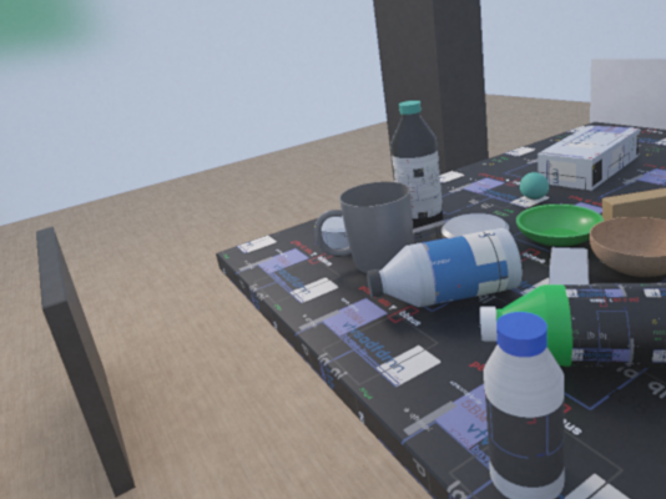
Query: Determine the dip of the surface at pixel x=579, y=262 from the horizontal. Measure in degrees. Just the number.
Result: 0
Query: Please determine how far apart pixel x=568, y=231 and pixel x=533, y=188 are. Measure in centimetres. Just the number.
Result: 12
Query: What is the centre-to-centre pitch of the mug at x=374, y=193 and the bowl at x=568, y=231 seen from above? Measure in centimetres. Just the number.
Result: 23
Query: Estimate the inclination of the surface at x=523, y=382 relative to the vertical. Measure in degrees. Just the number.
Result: 26
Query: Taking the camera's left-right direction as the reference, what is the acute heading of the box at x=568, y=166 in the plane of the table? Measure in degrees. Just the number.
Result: 42
